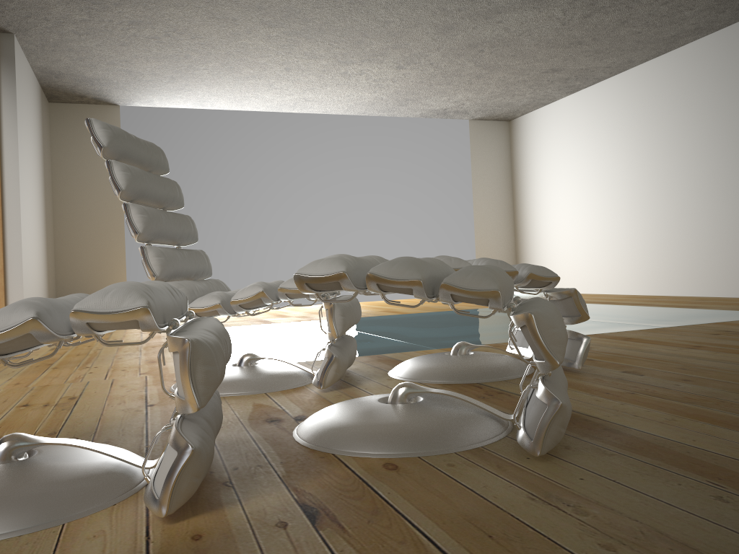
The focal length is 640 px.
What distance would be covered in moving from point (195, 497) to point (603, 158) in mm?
7072

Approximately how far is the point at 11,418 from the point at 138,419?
16.8 inches

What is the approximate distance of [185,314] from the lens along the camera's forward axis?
144 cm

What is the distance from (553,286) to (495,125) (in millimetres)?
7202

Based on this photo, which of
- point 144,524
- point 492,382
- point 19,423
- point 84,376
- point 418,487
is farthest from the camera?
point 84,376

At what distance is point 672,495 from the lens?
106 cm

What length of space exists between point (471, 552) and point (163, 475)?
0.52 m

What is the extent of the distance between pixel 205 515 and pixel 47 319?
0.42 metres

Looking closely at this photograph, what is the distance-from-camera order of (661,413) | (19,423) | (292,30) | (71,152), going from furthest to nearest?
(71,152) → (292,30) → (19,423) → (661,413)

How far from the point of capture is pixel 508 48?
6.09 m

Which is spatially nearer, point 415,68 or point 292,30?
point 292,30

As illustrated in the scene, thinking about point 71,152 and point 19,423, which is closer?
point 19,423

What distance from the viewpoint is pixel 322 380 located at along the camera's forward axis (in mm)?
2101

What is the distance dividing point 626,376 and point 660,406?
0.47 meters

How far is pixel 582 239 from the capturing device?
7757mm

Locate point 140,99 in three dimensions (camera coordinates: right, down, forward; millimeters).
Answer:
(-2584, -1782, 7214)

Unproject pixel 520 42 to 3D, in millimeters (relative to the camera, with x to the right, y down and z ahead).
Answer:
(1400, -1997, 5923)

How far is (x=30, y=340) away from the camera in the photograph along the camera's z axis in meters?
1.04

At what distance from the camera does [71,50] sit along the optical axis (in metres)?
5.60

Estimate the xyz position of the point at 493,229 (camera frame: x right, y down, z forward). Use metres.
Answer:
(1.75, -0.40, 9.02)

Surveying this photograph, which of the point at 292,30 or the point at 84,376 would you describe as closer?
the point at 84,376

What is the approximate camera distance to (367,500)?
1.10 m

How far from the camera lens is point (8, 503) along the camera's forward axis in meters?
1.06
